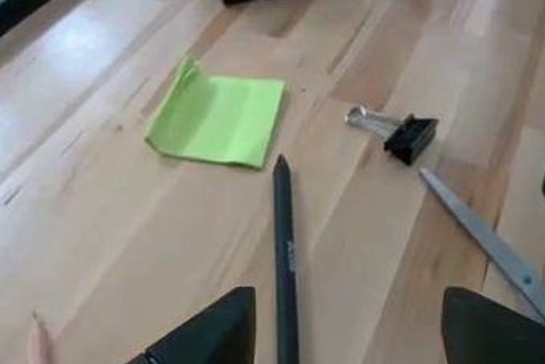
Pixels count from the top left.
To spot the binder clip near the end of an edge-to-edge sweep of the photo, should the sweep begin at the left or right edge?
Left
Is nudging the binder clip to the left in the camera frame the way to close the gap between it and the gripper?
Yes
